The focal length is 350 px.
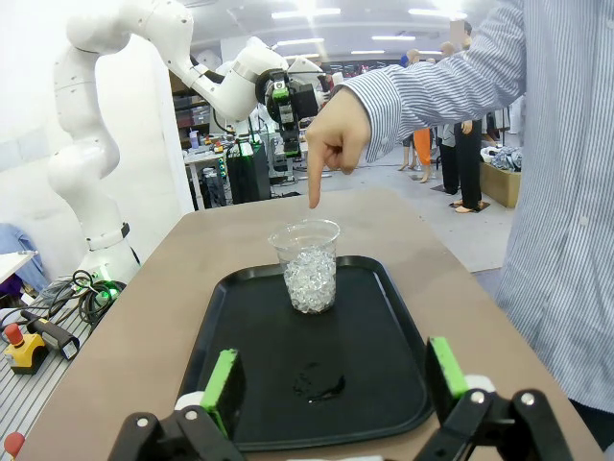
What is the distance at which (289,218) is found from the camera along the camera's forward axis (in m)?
0.809

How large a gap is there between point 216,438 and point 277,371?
10.97 inches

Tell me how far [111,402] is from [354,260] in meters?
0.389

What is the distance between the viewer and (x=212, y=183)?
12.360ft

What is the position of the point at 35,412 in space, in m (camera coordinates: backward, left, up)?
(-0.432, 0.467, -0.301)

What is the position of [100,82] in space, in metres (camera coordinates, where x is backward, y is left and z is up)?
(-1.572, 1.106, 0.879)

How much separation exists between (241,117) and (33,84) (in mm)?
1887

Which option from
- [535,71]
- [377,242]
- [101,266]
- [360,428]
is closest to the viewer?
[360,428]

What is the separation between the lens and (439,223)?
119.00 inches

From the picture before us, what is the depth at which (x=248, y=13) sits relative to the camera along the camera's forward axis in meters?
4.509

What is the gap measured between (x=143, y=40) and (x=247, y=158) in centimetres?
163.5

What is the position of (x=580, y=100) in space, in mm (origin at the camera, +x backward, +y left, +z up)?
(-246, -279, 140)

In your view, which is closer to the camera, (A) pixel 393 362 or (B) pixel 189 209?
(A) pixel 393 362

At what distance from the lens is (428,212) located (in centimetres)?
331.6

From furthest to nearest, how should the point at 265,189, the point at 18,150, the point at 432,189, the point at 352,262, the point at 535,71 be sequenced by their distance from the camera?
the point at 432,189 > the point at 265,189 > the point at 18,150 > the point at 352,262 > the point at 535,71

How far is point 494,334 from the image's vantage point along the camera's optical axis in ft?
1.099

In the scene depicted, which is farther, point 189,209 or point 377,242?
point 189,209

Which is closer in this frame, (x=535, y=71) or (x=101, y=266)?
(x=535, y=71)

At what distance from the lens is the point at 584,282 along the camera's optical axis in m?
0.282

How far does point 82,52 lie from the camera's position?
597mm

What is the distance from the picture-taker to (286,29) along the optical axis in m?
5.019

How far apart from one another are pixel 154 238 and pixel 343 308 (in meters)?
1.813
